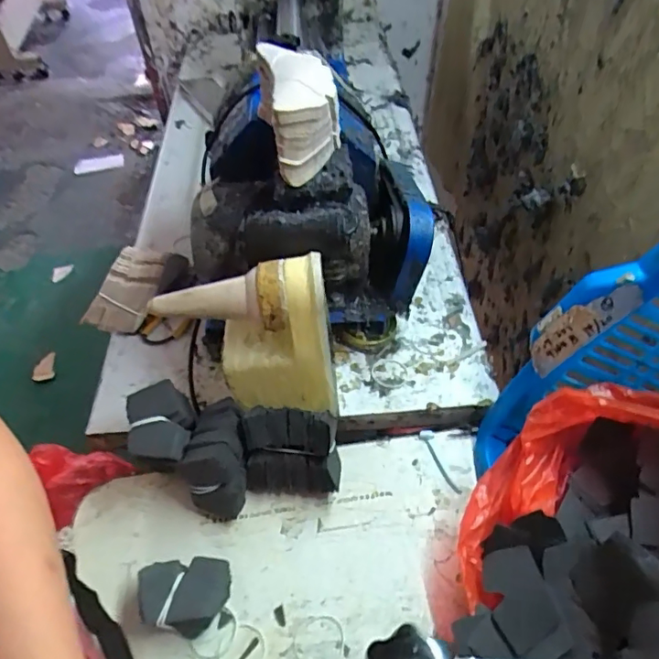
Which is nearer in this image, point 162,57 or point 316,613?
point 316,613

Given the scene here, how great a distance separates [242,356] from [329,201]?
19.8cm

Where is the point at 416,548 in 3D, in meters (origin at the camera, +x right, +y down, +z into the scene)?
(0.096, 0.240, 0.571)

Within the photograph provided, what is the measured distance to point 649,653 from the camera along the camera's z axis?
14.91 inches

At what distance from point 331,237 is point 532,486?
32.2cm

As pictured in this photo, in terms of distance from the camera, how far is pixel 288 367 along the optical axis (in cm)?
56.0

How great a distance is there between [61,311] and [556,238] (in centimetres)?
174.5

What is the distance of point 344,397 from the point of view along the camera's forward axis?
671 millimetres

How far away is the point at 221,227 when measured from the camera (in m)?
0.593

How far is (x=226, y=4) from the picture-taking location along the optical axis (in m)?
1.393

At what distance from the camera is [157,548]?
56.9 centimetres

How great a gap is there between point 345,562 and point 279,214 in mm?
381

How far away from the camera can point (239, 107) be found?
0.697m

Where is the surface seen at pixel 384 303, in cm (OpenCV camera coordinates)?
(7.4, -3.5, 69.5)

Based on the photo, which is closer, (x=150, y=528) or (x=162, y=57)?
(x=150, y=528)

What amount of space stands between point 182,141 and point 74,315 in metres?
1.161

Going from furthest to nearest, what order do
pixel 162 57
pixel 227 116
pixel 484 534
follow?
pixel 162 57 → pixel 227 116 → pixel 484 534

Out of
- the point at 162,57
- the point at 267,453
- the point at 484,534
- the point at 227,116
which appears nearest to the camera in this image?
the point at 484,534

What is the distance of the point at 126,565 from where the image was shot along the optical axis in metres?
0.557

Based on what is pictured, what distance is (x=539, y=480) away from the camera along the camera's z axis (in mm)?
514

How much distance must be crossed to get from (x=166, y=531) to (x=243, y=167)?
446 millimetres

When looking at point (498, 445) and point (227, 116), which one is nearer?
point (498, 445)

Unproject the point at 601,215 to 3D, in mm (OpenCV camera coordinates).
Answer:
(454, -190, 870)
